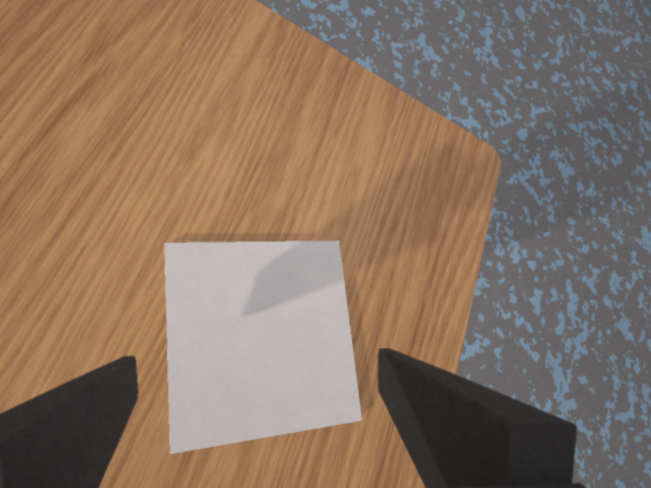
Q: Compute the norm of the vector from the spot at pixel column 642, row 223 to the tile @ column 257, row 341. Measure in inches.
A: Just about 12.7 in.
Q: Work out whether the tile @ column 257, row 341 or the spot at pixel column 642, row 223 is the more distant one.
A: Farther: the spot at pixel column 642, row 223
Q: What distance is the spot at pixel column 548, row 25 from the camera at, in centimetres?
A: Roughly 34.7 cm from the viewpoint.
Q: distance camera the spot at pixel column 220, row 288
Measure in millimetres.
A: Its depth is about 166 mm.
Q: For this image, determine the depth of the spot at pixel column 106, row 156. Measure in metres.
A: 0.162 m from the camera.
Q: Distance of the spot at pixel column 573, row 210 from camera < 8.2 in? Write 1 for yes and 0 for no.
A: 0
